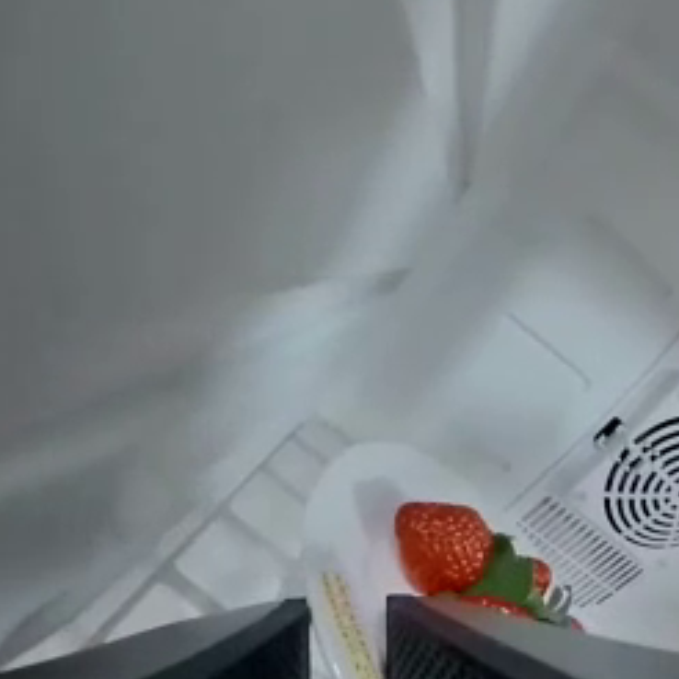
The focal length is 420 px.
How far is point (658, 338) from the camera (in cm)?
16.6
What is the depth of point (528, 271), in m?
0.174
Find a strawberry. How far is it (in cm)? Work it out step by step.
Pixel: (445, 542)
Edges: (398, 549), (489, 549)
Size in the image = 489 - 398 = 91 px
True size ~ 2.9 cm
Distance = focal length * true size / size in the image = 420 * 2.9 / 91 = 13.4 cm
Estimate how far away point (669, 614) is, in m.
0.208
